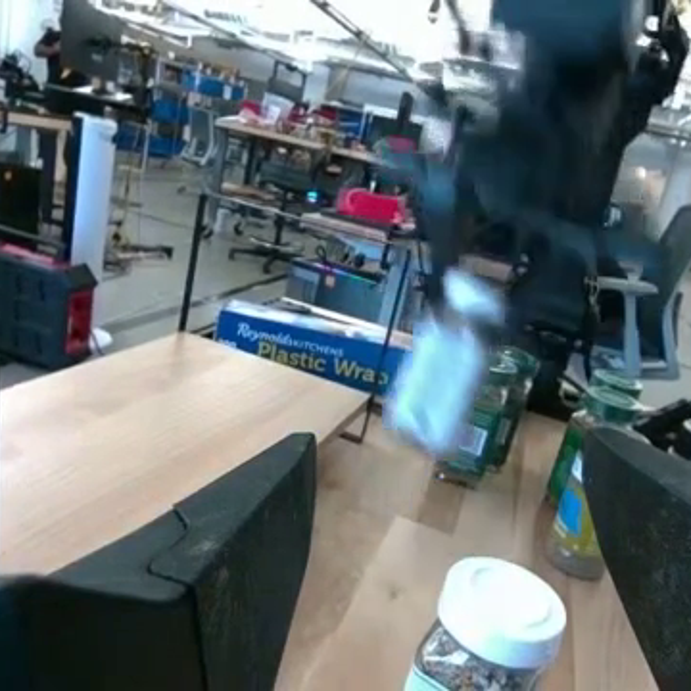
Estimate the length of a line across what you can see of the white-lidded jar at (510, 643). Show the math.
Actual size ≈ 4.2 cm
Endpoints: (439, 620), (554, 658)
Size in the image = sqrt((554 - 439)^2 + (658 - 620)^2) = 121 px
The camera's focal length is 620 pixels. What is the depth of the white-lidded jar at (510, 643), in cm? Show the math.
Depth = focal length * actual size / size in the image = 620 * 4.2 / 121 = 21.5 cm
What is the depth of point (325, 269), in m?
2.664
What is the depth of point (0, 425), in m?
0.371
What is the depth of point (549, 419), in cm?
73.3
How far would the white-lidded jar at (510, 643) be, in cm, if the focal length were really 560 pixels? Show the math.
Depth = focal length * actual size / size in the image = 560 * 4.2 / 121 = 19.4 cm
